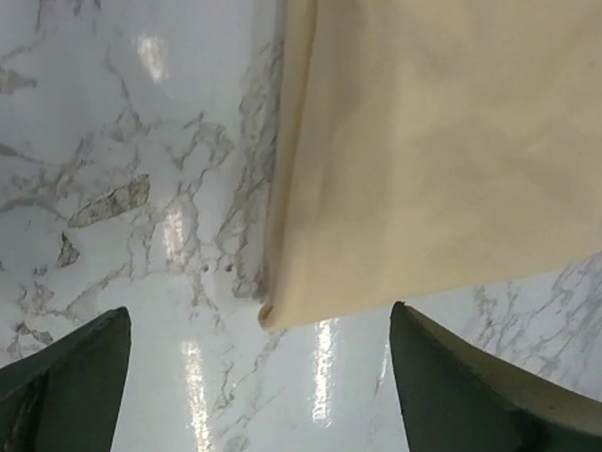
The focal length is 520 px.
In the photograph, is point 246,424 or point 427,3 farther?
point 246,424

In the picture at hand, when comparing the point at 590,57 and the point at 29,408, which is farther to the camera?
the point at 590,57

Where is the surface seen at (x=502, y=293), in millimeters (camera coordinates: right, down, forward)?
(109, 37, 288)

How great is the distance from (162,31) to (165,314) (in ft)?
0.31

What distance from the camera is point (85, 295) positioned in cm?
16.2

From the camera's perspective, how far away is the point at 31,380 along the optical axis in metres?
0.09

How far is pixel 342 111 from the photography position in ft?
0.48

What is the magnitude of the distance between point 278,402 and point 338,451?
0.07m

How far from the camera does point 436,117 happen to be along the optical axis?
165 millimetres

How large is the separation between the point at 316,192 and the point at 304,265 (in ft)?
0.09

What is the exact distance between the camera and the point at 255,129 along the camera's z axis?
0.17 meters

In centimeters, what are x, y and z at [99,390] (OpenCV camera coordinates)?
(-4.7, 3.8, 11.6)

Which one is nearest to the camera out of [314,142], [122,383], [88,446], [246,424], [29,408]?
[29,408]

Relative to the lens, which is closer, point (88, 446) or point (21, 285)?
point (88, 446)

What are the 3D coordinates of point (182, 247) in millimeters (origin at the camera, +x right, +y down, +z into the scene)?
(-40, 7, 173)

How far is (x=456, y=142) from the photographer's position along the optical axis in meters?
0.17

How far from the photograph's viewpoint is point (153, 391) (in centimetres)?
19.3

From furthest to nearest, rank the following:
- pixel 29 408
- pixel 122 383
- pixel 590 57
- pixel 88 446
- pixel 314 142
pixel 590 57 → pixel 314 142 → pixel 122 383 → pixel 88 446 → pixel 29 408

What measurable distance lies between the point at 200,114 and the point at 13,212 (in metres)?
0.06

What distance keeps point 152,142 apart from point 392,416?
210 millimetres

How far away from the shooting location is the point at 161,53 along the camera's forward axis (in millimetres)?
144

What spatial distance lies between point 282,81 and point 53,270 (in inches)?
3.62

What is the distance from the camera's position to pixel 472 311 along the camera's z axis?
0.920ft
